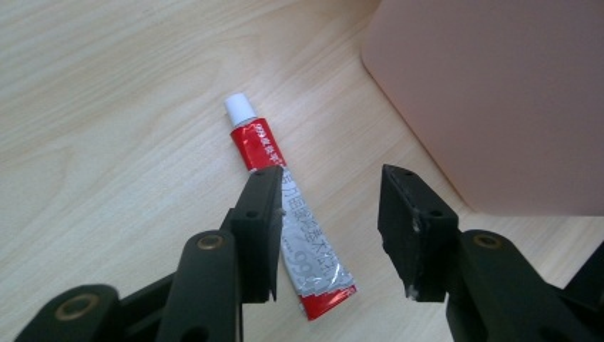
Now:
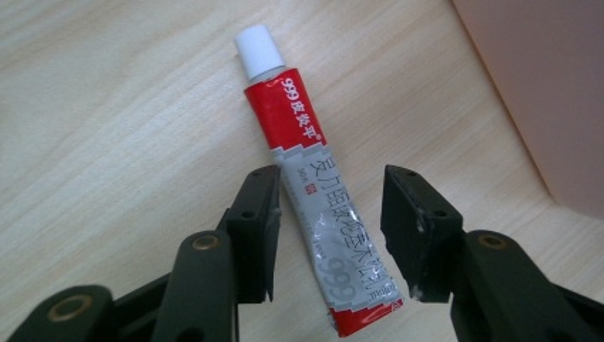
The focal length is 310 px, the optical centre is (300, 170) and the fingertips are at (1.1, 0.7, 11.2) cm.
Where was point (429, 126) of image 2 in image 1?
[365, 156]
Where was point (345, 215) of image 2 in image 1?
[303, 216]
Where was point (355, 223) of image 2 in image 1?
[311, 221]
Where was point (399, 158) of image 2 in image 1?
[345, 179]
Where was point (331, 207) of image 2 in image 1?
[292, 209]
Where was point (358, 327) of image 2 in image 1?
[322, 310]
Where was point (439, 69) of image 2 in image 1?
[368, 117]
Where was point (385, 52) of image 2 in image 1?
[328, 107]
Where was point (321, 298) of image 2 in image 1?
[291, 287]
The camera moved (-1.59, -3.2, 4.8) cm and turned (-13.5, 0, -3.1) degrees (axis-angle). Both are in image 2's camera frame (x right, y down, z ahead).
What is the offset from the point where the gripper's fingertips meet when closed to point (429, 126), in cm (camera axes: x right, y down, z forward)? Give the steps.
Match in image 1: (365, 156)
Lens distortion: small
Without the rotation = (365, 156) rotated by (13.5, 0, 3.1) degrees = (370, 84)
Shift in x = 370 − 429 = -59 px
Pixels from centre = 370 − 300 = 70 px
Depth = (focal length × move right − pixels from centre × move ahead) / shift = (310 × (-1.59) − 70 × 4.8) / (-59) = (-492.9 − 336) / (-59) = -828.9 / (-59) = 14.0 cm
Right of the camera = (x − centre x) × depth / focal length = (429 − 300) × 14.0 / 310 = 5.8 cm
Down from the camera = (y − centre y) × depth / focal length = (126 − 170) × 14.0 / 310 = -2.0 cm
Offset = (right, down, depth) − fingertips = (5.8, -2.0, 14.0) − (1.1, 0.7, 11.2) = (4.7, -2.7, 2.8) cm
Between the fingers? no
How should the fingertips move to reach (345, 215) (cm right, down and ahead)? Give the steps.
Match in image 1: (303, 216)
Lens distortion: small
Without the rotation = (303, 216) rotated by (13.5, 0, 3.1) degrees = (302, 143)
Shift in y = 143 − 215 = -72 px
Pixels from centre = 143 − 170 = -27 px
Depth = (focal length × move down − pixels from centre × move ahead) / shift = (310 × (-3.2) − (-27) × 4.8) / (-72) = (-992 − (-129.6)) / (-72) = -862.4 / (-72) = 12.0 cm
Right of the camera = (x − centre x) × depth / focal length = (345 − 300) × 12.0 / 310 = 1.7 cm
Down from the camera = (y − centre y) × depth / focal length = (215 − 170) × 12.0 / 310 = 1.7 cm
Offset = (right, down, depth) − fingertips = (1.7, 1.7, 12.0) − (1.1, 0.7, 11.2) = (0.6, 1.0, 0.8) cm
Between the fingers? maybe
